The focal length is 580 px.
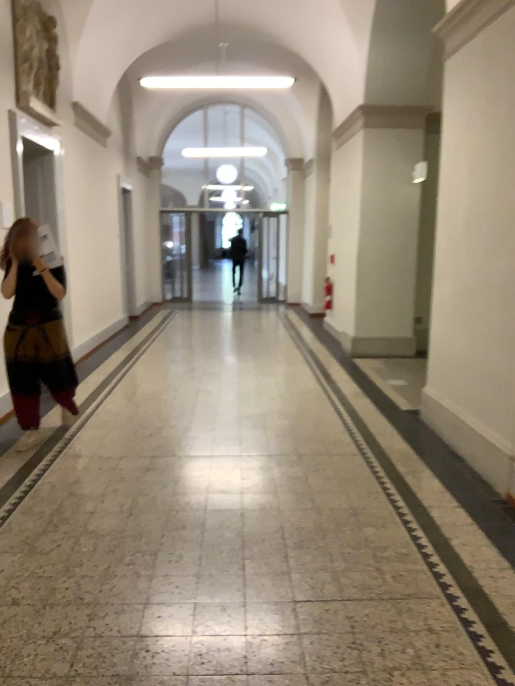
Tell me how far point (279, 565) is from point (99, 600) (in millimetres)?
777

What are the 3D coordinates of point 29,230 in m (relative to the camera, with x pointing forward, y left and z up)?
(3.95, 1.56, 0.76)

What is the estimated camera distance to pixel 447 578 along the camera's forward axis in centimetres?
250

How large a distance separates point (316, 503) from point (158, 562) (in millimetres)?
979

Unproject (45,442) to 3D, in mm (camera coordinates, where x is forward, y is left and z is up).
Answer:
(4074, 1500, -713)

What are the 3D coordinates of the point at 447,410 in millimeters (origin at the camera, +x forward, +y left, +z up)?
(4191, -1372, -501)

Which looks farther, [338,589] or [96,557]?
[96,557]

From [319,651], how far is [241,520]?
1.01 metres

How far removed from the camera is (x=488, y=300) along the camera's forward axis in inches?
139

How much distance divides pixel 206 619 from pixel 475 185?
3.05 m

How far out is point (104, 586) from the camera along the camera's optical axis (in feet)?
7.91

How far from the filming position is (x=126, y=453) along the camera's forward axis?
12.9ft

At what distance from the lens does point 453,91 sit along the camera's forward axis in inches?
161

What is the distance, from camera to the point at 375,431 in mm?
4328

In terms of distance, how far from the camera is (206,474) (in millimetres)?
3576

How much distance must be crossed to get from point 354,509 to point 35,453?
2160 mm

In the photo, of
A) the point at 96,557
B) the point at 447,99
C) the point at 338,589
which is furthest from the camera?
the point at 447,99

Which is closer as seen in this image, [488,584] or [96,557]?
[488,584]

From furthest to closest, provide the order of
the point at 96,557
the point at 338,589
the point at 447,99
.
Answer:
the point at 447,99, the point at 96,557, the point at 338,589

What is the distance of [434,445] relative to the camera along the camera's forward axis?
4074 millimetres

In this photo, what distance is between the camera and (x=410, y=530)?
2902mm

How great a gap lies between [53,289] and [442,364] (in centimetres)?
291
